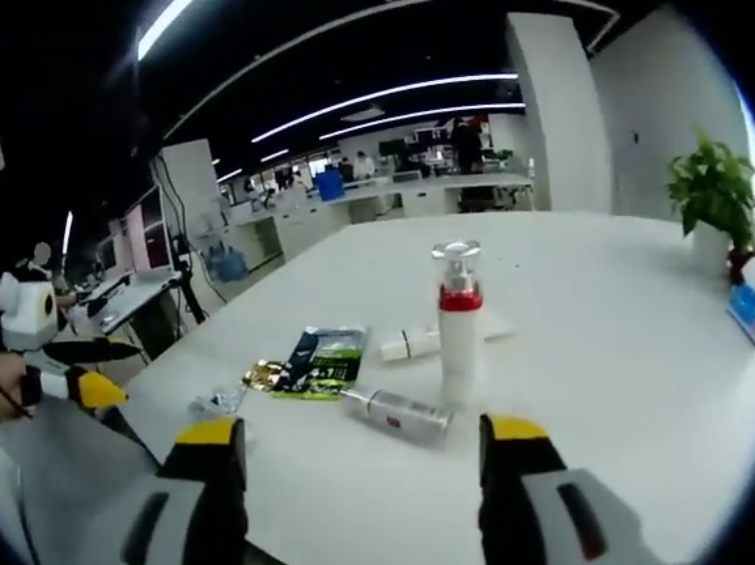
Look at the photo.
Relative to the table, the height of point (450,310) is 11.9 cm.
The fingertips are 12.8 cm off the table.
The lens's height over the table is 23.4 cm.
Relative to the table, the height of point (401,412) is 2.7 cm.
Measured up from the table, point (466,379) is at 4.3 cm.
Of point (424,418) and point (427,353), point (427,353) is lower.
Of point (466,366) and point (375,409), point (375,409) is lower.
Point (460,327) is 10.3 cm above the table.
